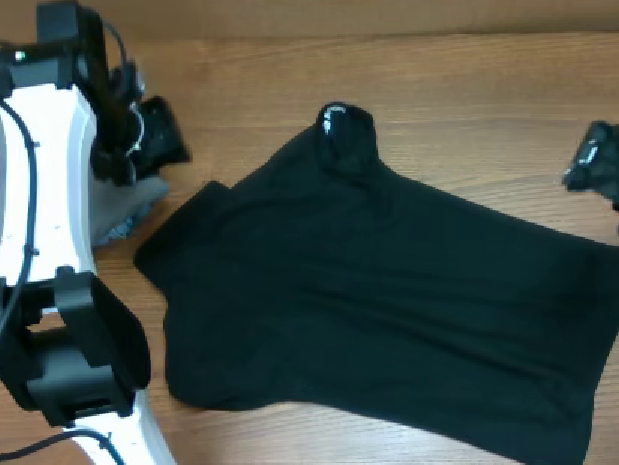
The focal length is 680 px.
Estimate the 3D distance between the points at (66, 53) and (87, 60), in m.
0.02
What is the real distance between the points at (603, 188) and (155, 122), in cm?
47.3
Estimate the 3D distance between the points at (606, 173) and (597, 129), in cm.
4.8
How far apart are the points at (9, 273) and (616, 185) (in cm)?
51.0
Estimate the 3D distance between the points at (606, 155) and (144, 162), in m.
0.48
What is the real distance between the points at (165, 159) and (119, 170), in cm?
5.0
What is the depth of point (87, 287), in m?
0.48
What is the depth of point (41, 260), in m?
0.49
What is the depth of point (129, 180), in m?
0.77
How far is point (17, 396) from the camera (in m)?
0.52
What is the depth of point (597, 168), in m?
0.63
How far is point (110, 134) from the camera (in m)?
0.68
